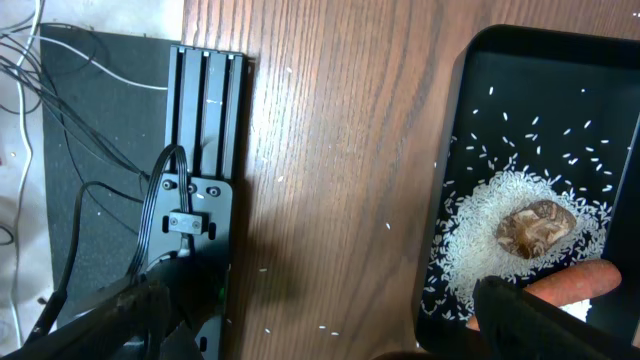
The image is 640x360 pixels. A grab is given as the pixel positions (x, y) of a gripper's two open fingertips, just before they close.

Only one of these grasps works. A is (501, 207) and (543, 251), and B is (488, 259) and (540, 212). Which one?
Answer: A

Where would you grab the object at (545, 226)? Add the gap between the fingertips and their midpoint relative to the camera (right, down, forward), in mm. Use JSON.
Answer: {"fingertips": [[496, 253], [559, 196]], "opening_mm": 74, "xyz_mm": [184, 40, 290]}

